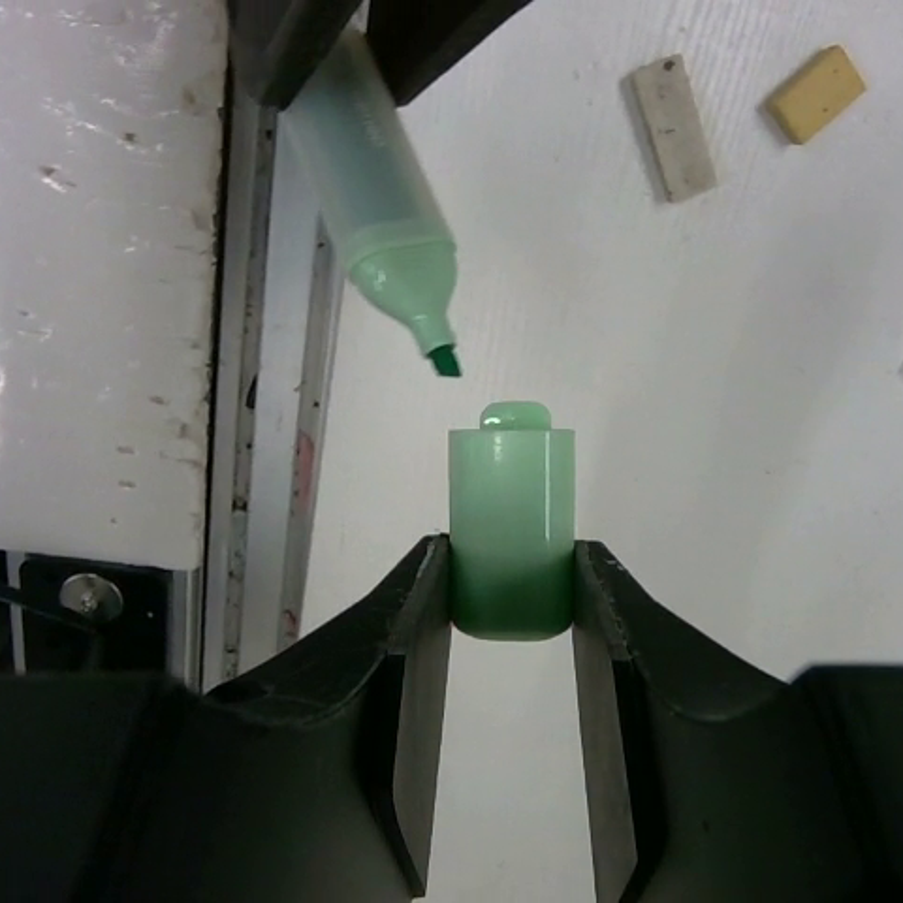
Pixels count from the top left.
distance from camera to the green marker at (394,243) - 14.1 cm
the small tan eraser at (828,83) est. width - 2.4 cm
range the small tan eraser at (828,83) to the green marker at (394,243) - 23.9 cm
